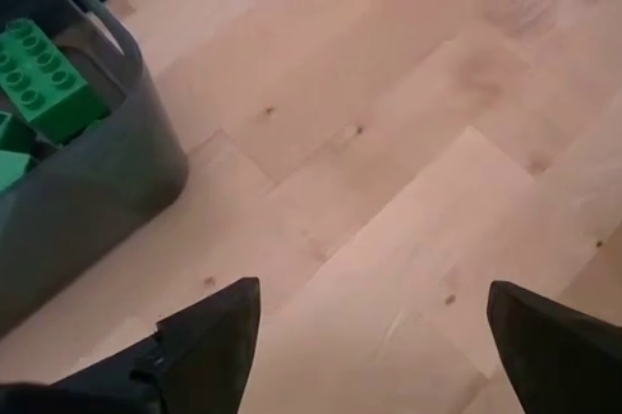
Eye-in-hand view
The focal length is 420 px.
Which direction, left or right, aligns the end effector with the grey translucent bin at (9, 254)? Left.
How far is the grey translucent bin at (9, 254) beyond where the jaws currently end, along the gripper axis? 4.3 cm.
